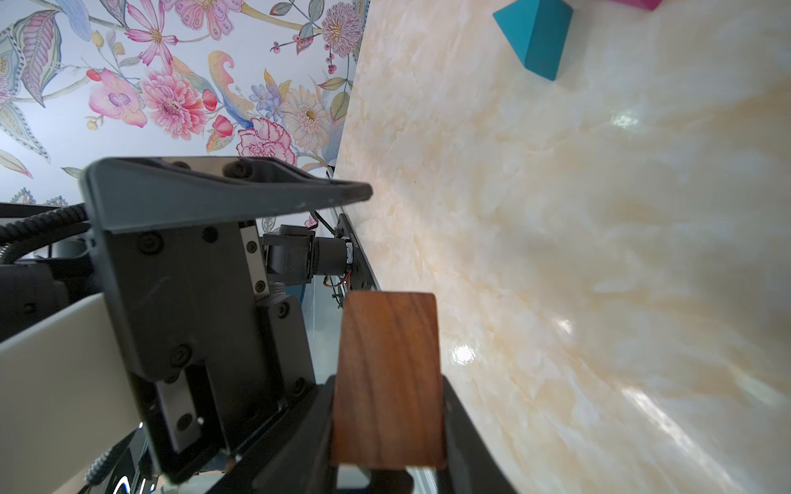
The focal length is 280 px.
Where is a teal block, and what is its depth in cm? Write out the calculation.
Pixel: (534, 23)
Edge pixels: (498, 25), (564, 42)
Size in pixels = sqrt((564 - 498)^2 + (42 - 25)^2) = 68 px
Actual size: about 4.2 cm
Depth = focal length * actual size / size in pixels = 280 * 4.2 / 68 = 17.3 cm
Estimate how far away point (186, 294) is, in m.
0.10
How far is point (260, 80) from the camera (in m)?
0.58
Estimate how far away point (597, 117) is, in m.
0.15
